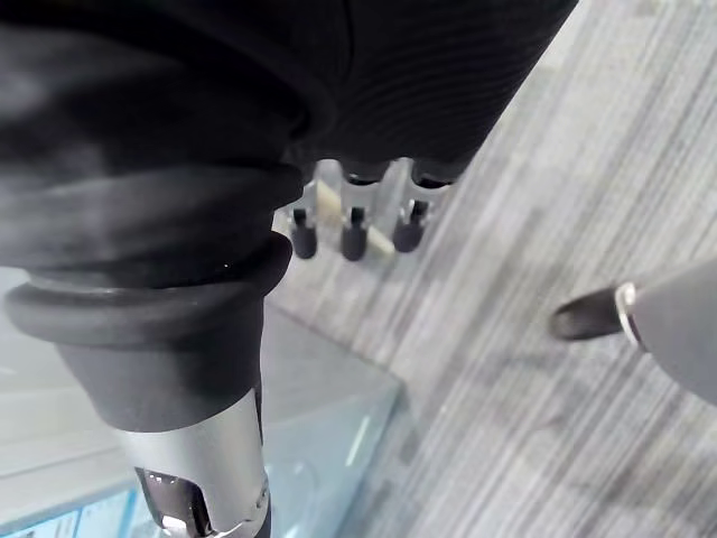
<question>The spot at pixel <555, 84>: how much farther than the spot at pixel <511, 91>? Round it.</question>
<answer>50 cm</answer>
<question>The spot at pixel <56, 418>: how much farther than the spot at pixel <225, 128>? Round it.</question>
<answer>21 cm</answer>
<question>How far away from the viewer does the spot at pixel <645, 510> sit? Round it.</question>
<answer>50 cm</answer>
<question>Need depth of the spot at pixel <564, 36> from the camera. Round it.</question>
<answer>57 cm</answer>
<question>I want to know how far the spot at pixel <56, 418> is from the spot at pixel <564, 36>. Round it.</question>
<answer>85 cm</answer>
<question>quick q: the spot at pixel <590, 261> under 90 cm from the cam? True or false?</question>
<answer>true</answer>
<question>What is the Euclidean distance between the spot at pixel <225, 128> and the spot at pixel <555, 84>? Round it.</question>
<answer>72 cm</answer>
